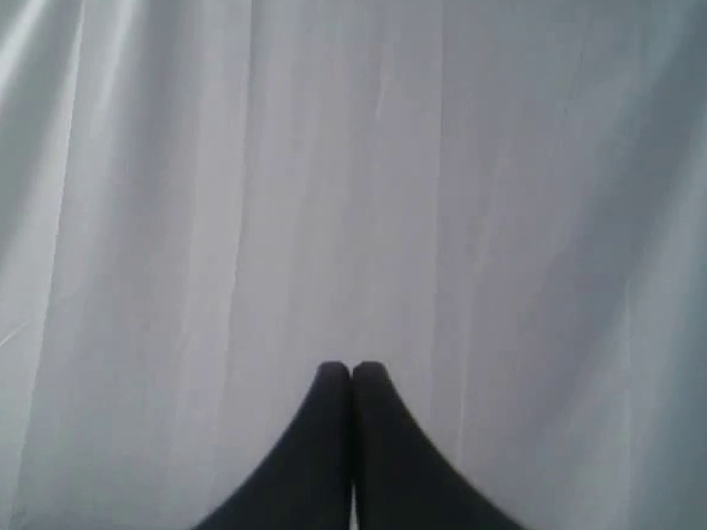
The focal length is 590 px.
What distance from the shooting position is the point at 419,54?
51.0cm

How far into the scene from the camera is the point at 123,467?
0.507 meters

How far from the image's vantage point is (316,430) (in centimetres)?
8.9

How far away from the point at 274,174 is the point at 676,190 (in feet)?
1.079

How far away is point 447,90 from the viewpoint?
51.0cm

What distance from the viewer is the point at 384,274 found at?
0.508 metres

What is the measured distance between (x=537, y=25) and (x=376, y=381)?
48.2 cm

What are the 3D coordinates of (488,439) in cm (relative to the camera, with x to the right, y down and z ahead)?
(11.3, 14.6, 50.7)

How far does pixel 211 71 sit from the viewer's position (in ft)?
1.662

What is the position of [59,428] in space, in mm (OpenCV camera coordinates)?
(-248, 137, 505)

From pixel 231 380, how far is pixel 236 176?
0.174 m

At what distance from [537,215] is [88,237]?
382 millimetres

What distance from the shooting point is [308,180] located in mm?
507

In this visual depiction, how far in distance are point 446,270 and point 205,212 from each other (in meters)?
0.214

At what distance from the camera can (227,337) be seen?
0.507 meters

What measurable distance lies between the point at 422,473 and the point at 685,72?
0.518 m

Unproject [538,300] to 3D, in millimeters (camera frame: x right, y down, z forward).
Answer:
(157, 30, 509)

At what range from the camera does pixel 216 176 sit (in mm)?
513
